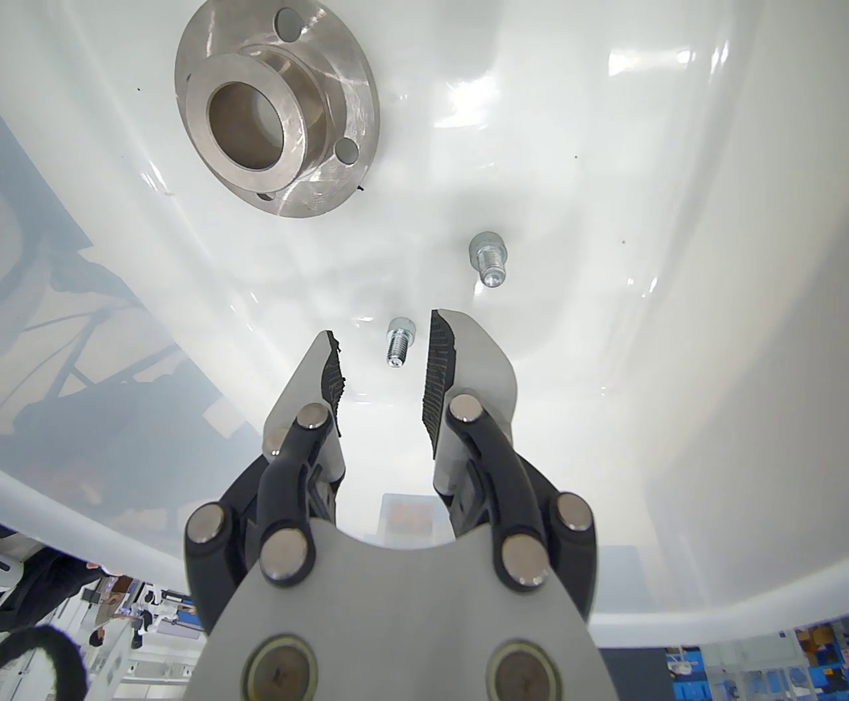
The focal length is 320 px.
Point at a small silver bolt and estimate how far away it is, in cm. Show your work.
Position in the image: (402, 341)
Endpoints: (396, 368), (403, 317)
Size in the image = sqrt((403 - 396)**2 + (368 - 317)**2) = 51 px
True size ~ 2.3 cm
Depth = focal length * true size / size in the image = 320 * 2.3 / 51 = 14.4 cm
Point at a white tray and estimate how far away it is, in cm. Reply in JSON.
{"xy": [629, 332], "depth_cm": 12.9}
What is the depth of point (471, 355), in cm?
10.0
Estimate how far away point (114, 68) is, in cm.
8.4
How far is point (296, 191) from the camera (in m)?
0.098
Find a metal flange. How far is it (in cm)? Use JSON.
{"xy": [276, 105], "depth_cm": 6.9}
